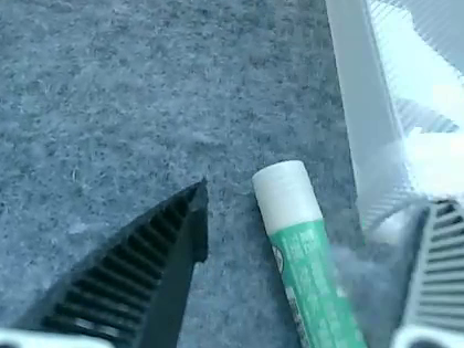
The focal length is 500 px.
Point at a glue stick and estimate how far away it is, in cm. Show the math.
Pixel: (306, 292)
Endpoints: (284, 288), (336, 270)
Span in the image = √((336 - 284)² + (288 - 270)²) = 55 px
Physical span ≈ 1.9 cm
Distance from the camera = focal length · physical span / span in the image = 500 · 1.9 / 55 = 17.3 cm
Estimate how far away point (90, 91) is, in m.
0.209
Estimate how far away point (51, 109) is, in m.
0.206
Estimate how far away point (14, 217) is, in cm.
18.9
